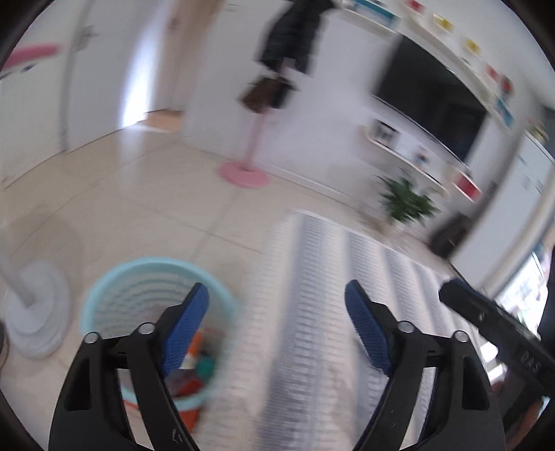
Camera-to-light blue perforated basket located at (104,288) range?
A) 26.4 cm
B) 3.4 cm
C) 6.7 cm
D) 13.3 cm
A
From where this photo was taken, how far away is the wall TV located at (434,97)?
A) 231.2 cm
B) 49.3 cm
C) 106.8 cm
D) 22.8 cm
C
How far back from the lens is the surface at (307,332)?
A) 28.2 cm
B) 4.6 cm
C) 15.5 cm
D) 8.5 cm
A
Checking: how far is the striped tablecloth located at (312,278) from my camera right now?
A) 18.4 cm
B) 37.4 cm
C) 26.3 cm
B
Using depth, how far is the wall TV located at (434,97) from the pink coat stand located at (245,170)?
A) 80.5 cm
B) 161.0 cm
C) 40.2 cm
B
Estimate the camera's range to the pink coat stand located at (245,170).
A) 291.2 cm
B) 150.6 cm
B
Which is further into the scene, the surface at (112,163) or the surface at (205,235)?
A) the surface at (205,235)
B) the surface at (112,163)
B
